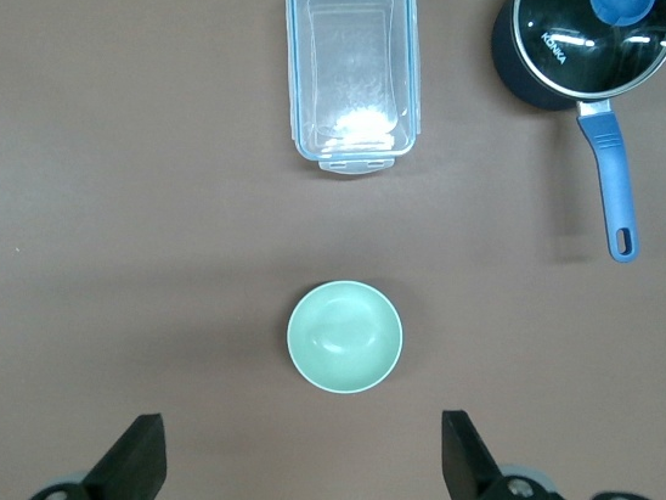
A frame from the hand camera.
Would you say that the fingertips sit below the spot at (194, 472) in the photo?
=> no
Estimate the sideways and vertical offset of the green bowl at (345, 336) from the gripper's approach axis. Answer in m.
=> right by 0.03 metres / down by 0.10 metres
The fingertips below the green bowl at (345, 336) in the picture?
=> yes
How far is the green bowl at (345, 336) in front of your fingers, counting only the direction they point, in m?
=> 0.41 metres
